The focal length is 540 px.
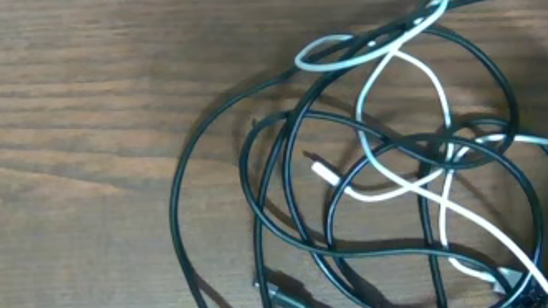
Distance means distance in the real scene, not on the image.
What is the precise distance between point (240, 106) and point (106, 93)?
81 mm

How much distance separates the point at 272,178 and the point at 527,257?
14.7 centimetres

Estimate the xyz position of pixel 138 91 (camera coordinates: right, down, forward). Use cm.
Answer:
(-8.2, -3.7, 32.1)

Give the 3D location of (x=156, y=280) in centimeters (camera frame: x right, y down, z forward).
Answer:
(-6.7, 7.2, 30.0)

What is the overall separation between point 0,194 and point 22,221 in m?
0.021

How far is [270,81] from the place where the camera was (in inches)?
12.70

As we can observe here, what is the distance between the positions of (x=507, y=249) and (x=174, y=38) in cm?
23.1

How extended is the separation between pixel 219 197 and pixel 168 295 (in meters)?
0.062

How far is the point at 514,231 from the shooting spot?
312mm

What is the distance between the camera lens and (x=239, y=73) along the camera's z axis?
32.5cm

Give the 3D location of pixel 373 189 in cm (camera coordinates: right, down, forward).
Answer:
(5.7, 2.1, 31.4)

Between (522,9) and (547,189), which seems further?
(522,9)

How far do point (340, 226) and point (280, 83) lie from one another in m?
0.091

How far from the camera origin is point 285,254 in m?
0.305

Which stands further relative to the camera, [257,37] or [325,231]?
[257,37]

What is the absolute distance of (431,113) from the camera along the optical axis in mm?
324

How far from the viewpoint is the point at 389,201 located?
31.3cm

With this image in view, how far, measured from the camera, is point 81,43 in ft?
1.070

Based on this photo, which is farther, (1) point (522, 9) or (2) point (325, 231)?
(1) point (522, 9)

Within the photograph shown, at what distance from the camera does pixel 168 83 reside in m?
0.323

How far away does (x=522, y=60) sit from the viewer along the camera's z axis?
0.332 metres
